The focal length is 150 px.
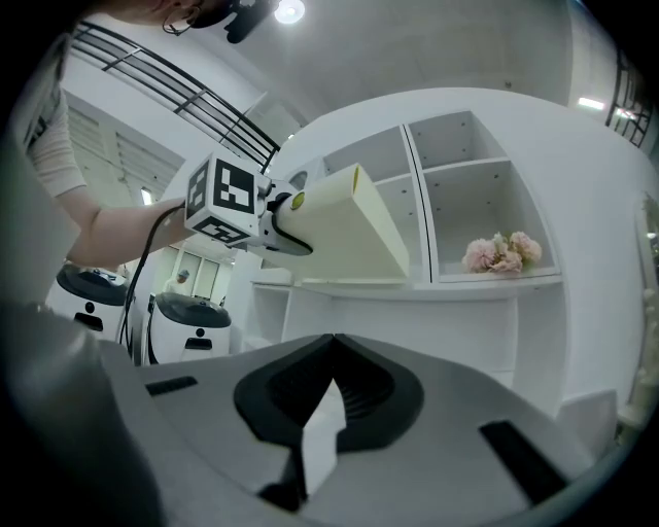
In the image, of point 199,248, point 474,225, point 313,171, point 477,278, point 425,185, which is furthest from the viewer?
point 199,248

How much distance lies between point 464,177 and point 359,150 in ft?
1.549

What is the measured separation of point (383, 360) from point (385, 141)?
772 mm

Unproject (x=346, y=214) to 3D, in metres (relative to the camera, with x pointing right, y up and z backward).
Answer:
(0.016, 0.052, -0.177)

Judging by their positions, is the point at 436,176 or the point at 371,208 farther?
the point at 436,176

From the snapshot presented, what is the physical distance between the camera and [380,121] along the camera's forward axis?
0.946 metres

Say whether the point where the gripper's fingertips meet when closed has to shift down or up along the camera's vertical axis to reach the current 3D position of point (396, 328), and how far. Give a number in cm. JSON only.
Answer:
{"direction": "down", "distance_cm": 19.1}

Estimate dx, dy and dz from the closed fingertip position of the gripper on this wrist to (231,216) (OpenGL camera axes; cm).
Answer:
(-9.3, 9.5, -2.7)

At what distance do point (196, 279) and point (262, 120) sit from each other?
214.81 inches

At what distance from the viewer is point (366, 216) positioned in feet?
0.570

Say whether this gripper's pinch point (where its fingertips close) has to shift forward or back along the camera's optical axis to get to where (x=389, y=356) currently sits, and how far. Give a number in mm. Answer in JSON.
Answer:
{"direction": "back", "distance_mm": 32}

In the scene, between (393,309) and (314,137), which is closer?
(393,309)

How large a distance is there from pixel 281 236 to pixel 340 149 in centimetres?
64.2

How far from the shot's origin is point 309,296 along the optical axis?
1.834ft

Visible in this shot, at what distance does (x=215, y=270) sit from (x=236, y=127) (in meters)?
4.919

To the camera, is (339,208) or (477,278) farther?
(477,278)

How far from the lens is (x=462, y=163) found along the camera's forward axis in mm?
303

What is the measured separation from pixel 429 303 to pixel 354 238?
420 millimetres

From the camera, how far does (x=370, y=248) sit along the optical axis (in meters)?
0.234

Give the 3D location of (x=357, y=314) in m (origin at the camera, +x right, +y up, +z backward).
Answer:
(0.098, -0.220, -0.594)

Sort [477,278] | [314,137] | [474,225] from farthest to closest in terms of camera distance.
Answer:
[314,137], [474,225], [477,278]

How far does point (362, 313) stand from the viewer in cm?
58.3

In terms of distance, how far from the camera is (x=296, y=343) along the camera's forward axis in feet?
0.311

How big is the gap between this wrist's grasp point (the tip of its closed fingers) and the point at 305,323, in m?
0.466

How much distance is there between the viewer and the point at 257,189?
16.8 centimetres

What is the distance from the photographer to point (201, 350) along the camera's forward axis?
698mm

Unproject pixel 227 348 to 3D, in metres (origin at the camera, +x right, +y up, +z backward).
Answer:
(-0.725, -0.610, -0.856)
